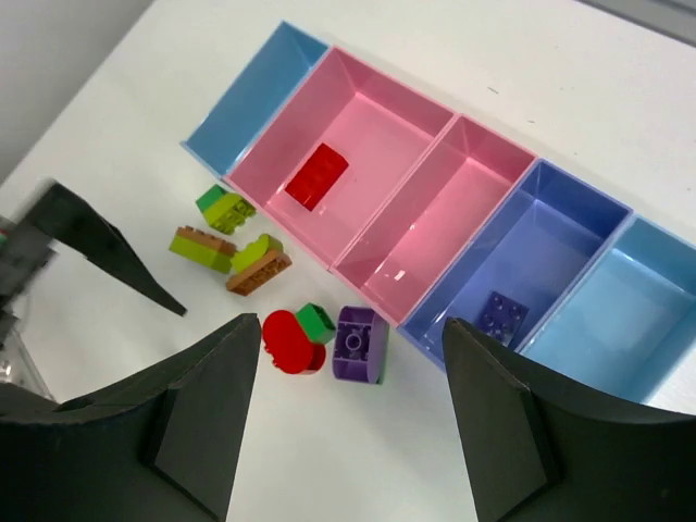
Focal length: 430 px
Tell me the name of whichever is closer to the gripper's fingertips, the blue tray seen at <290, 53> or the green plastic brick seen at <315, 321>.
green plastic brick

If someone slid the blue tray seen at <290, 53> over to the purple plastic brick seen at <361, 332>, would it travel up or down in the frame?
down

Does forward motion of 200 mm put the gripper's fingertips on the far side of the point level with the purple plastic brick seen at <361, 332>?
yep

